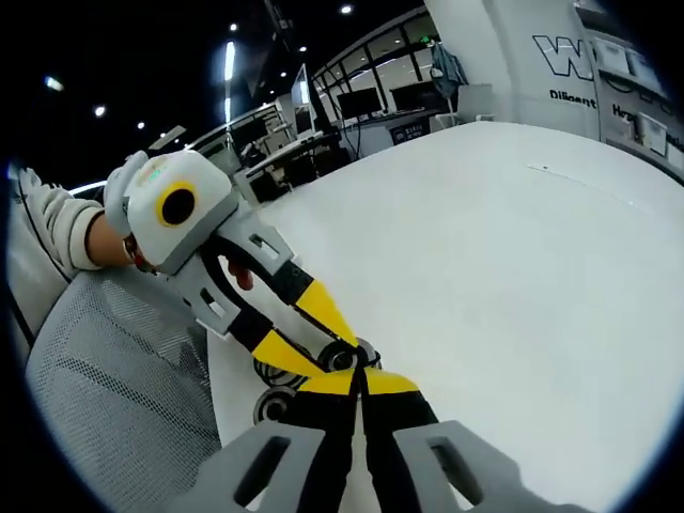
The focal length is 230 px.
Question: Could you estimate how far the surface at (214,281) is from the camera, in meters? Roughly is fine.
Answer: 0.13 m.

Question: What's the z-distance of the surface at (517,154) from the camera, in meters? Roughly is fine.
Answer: 0.36 m.

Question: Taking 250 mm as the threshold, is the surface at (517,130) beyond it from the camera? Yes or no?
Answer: Yes.

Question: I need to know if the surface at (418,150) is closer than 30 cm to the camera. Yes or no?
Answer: No.

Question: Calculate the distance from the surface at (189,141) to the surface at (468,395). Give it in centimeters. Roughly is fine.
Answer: 575 cm.

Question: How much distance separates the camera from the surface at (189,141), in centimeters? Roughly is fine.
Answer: 353 cm.

